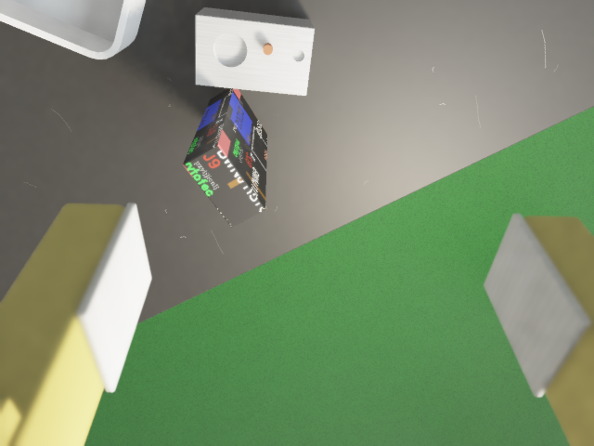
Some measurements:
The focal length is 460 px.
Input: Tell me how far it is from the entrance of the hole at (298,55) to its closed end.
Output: 0.4 centimetres
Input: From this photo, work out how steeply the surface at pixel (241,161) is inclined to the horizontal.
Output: 90 deg
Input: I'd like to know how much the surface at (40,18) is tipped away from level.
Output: 90 deg
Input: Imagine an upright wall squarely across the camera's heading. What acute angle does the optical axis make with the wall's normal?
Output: 59 deg
